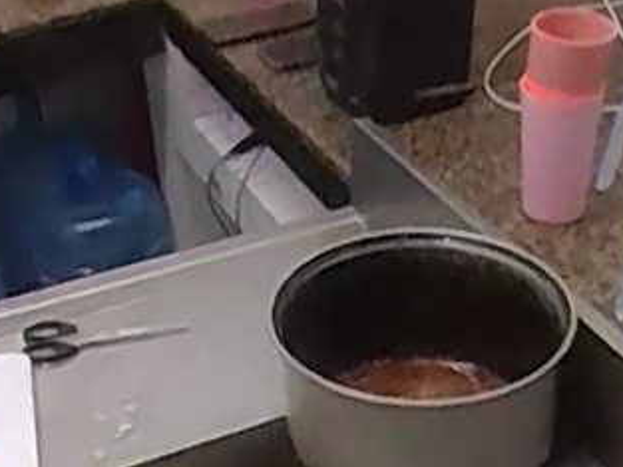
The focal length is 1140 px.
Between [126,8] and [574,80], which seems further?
[126,8]

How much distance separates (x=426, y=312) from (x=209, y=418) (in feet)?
0.70

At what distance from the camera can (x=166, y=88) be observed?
6.661 ft

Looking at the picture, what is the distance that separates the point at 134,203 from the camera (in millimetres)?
2210

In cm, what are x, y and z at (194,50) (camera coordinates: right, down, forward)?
(-20.1, -31.4, 194.8)

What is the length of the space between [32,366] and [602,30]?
2.078 ft

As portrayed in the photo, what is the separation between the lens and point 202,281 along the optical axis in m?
1.17

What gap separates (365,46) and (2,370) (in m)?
0.59

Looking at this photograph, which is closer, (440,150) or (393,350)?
(393,350)

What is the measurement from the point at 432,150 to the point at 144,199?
37.86 inches

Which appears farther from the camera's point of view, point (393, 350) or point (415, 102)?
point (415, 102)

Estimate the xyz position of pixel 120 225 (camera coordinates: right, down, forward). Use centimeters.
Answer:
(-37.1, -1.5, 220.5)

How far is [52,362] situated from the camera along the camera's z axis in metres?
1.08

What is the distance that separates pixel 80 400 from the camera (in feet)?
3.33

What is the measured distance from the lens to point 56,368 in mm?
1074

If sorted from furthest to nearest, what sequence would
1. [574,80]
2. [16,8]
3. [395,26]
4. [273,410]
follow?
[16,8]
[395,26]
[574,80]
[273,410]

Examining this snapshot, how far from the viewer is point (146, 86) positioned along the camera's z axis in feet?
6.78

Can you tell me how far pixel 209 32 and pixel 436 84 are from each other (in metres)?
0.55

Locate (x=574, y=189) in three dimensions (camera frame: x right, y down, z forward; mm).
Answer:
(270, -46, 1208)

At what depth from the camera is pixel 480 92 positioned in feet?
4.92

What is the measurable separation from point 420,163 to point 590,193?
0.22m

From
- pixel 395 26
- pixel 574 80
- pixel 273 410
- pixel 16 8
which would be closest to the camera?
pixel 273 410

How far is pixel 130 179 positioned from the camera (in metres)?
2.20
